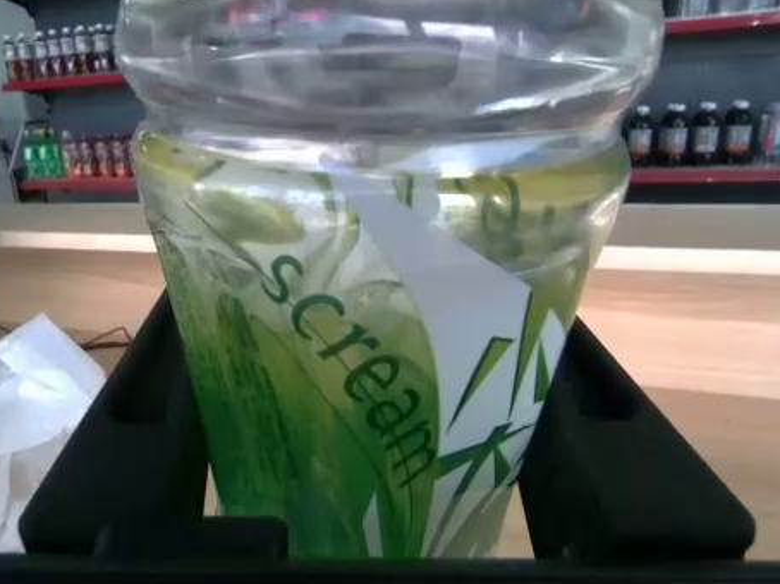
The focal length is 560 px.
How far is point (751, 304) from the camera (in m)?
0.428
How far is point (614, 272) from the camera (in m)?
0.468
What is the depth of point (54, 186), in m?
2.498
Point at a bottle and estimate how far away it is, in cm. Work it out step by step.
Position in the image: (705, 121)
Edge pixels: (706, 102), (706, 164)
Apparent size = 164 - 102 = 62 px
Real size ≈ 18.3 cm
Distance from the camera = focal length · real size / apparent size = 560 · 18.3 / 62 = 165.3 cm
